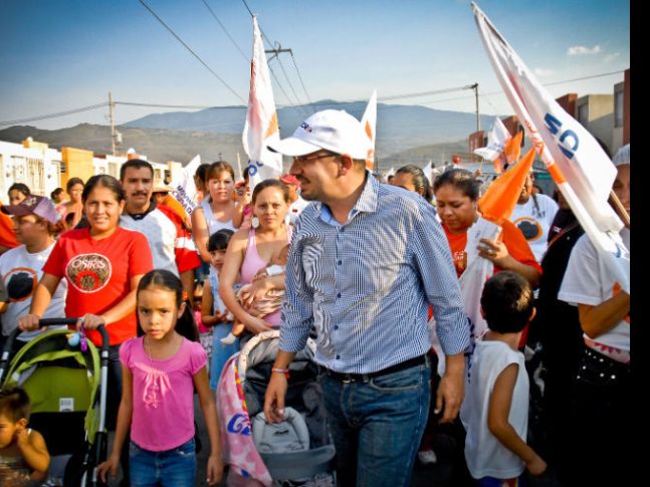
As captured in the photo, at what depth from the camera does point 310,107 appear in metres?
68.1

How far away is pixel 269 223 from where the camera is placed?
393cm

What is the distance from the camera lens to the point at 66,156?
1390 inches

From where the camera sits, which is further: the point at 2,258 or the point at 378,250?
the point at 2,258

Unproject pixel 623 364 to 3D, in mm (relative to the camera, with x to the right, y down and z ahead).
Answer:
(1325, 540, 2604)

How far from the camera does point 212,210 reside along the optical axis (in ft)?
19.6

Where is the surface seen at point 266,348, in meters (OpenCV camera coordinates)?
(-0.34, 0.62, 3.36)

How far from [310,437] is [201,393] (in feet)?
2.16

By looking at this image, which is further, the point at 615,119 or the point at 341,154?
the point at 615,119

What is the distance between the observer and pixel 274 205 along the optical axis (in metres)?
3.93

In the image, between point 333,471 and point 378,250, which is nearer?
point 378,250

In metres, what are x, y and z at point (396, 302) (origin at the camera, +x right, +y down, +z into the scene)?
(0.30, 0.25, 2.42)

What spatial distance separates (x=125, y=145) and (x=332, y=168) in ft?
228

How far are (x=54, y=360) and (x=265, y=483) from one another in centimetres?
145

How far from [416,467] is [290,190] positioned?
2.49 metres

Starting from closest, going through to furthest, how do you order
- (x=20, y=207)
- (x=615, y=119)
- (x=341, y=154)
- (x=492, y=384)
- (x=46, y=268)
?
1. (x=341, y=154)
2. (x=492, y=384)
3. (x=46, y=268)
4. (x=20, y=207)
5. (x=615, y=119)

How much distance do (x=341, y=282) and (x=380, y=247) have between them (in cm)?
22

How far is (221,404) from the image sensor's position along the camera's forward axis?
317 cm

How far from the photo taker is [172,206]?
640 cm

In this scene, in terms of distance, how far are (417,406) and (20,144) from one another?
3745cm

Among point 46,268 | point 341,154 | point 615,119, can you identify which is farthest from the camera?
point 615,119

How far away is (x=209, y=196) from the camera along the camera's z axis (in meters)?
6.12

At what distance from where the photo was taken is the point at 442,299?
2426 millimetres
